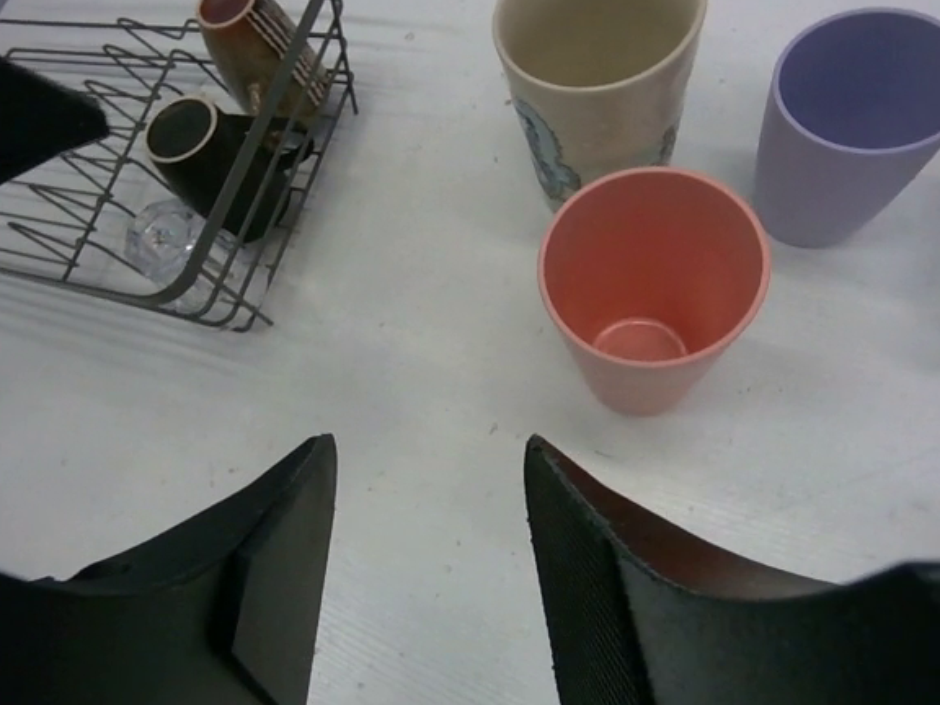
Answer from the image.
The cup seen at column 594, row 38 within 190 mm of the fingers' ends?

No

Distance the end effector must still advance to draw even with the lavender tumbler? A rough figure will do. Tell me briefly.

About 221 mm, forward only.

right of the claw: the lavender tumbler?

Yes

